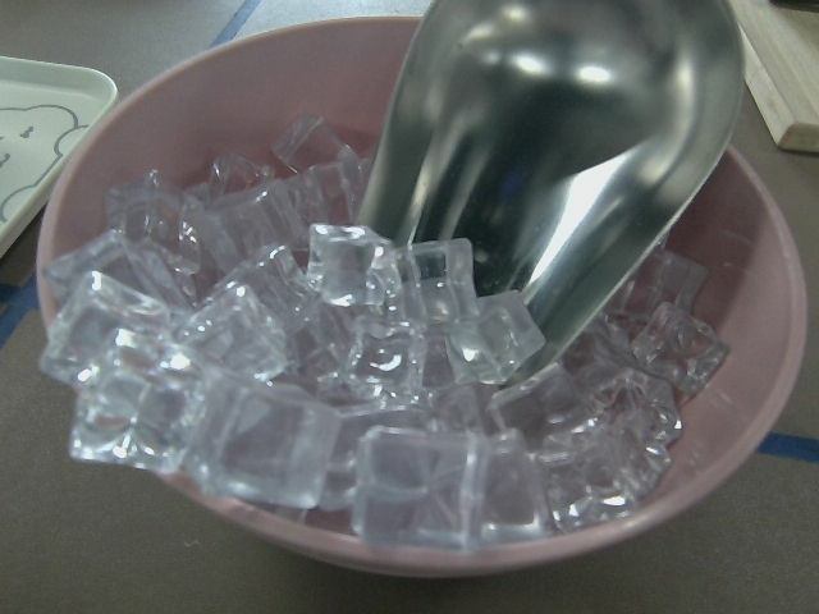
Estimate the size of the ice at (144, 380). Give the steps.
Real span ≈ 2.5 cm
Endpoints: (128, 463), (154, 335)
Span in pixels = √((154 − 128)² + (463 − 335)²) = 131 px
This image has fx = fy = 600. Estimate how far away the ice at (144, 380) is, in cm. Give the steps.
Distance = focal length × real span / span in pixels = 600 × 2.5 / 131 = 11.5 cm
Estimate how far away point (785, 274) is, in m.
0.160
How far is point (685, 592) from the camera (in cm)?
19.5
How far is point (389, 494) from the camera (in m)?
0.105
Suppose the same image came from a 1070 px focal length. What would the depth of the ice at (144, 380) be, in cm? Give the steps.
Distance = focal length × real span / span in pixels = 1070 × 2.5 / 131 = 20.4 cm
